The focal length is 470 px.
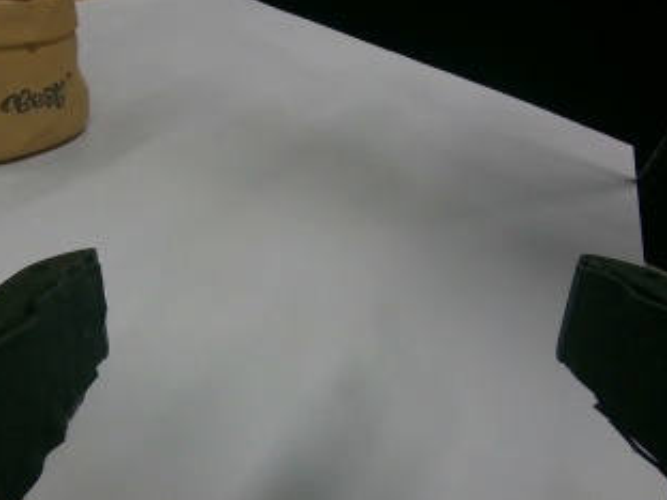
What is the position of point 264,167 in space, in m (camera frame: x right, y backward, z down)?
(-0.043, -0.283, -0.050)

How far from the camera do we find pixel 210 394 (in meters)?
0.17

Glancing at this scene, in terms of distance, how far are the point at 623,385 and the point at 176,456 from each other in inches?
5.05

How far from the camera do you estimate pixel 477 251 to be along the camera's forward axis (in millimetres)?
274

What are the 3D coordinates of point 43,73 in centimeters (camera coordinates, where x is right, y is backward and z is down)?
(-14.3, -21.5, -8.7)

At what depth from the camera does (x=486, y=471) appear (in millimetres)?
174

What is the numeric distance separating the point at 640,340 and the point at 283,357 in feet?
0.44

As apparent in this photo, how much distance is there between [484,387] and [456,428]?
27 mm

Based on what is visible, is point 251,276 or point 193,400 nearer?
point 193,400

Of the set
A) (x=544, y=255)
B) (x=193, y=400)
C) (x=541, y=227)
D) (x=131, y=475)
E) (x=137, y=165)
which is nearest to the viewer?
(x=131, y=475)

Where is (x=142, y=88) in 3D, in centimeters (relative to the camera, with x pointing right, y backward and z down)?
(-13.6, -31.9, -11.5)

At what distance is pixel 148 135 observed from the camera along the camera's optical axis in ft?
0.91

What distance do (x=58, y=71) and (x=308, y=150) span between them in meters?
0.15

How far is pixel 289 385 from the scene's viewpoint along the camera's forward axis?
178 mm

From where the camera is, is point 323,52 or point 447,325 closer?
point 447,325

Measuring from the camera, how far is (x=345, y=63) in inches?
17.38

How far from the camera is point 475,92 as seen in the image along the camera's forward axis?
46.0 centimetres

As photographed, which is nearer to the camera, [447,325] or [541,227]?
[447,325]

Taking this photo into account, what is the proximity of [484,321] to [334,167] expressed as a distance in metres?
0.13

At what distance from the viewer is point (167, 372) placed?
0.17 m

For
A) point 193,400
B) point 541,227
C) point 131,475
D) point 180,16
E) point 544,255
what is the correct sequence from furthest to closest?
point 180,16
point 541,227
point 544,255
point 193,400
point 131,475

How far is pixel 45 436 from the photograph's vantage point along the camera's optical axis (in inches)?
2.74

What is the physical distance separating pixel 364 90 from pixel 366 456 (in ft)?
1.04
